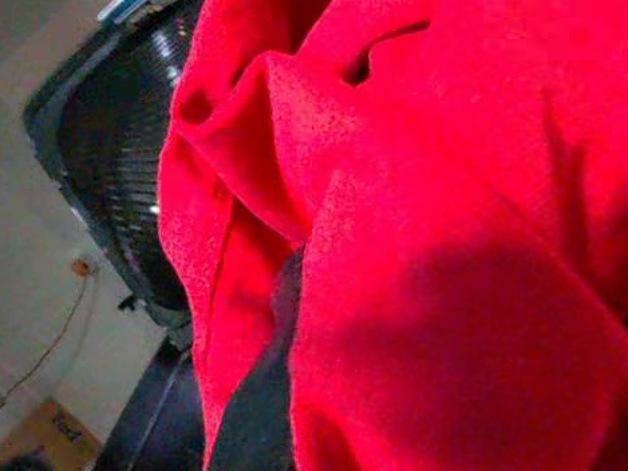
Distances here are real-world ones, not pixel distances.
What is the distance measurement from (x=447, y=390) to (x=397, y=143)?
0.088ft

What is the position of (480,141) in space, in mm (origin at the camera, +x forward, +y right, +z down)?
(59, 18, -10)

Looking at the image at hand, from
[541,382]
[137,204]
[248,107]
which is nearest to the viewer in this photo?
[541,382]

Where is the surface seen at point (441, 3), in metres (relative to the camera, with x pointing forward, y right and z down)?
(0.069, 0.016, -0.030)

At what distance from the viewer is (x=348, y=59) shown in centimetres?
7.9

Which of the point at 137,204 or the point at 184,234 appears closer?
the point at 184,234

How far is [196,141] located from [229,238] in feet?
0.07

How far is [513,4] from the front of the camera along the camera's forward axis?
0.208 feet

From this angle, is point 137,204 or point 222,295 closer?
point 222,295

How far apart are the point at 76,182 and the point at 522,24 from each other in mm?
783

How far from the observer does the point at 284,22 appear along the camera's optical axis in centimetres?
9.6

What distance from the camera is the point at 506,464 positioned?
0.165 ft

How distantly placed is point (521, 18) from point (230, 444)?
5.9 cm

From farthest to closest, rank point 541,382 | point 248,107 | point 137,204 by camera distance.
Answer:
point 137,204 > point 248,107 > point 541,382

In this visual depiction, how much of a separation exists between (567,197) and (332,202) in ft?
0.08

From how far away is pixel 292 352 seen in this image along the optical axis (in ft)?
0.19

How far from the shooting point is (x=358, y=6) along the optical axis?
0.259 ft

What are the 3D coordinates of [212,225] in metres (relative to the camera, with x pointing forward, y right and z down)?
(0.103, -0.019, -0.002)

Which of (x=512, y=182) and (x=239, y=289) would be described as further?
(x=239, y=289)

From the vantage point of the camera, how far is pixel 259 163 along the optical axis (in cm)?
8.8

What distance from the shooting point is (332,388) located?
55 mm

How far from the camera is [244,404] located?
0.07 m

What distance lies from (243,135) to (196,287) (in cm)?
3.3
